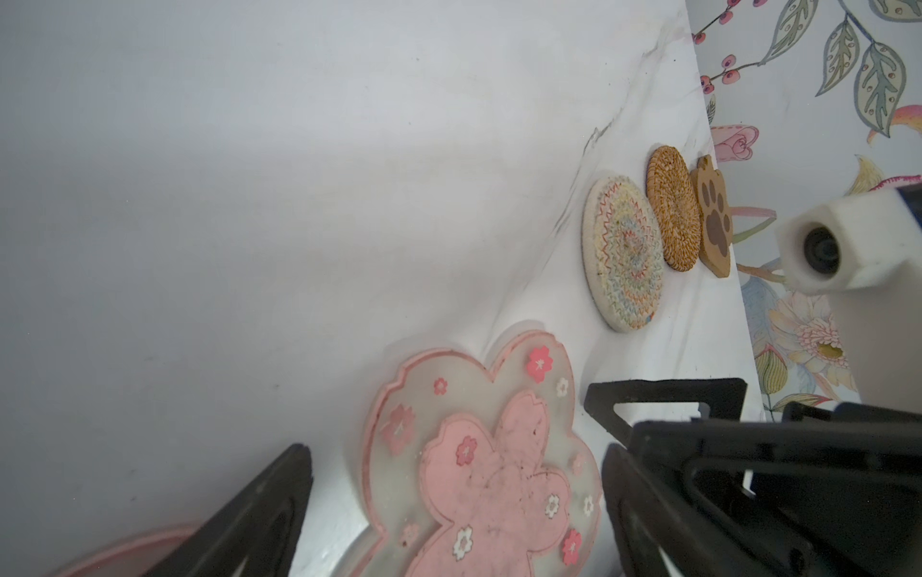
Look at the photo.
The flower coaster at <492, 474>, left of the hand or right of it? It's right for the flower coaster at <492, 474>.
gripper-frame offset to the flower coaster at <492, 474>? Shift 1.7 centimetres to the right, 4.6 centimetres down and 2.9 centimetres forward.
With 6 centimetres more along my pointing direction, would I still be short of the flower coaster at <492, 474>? no
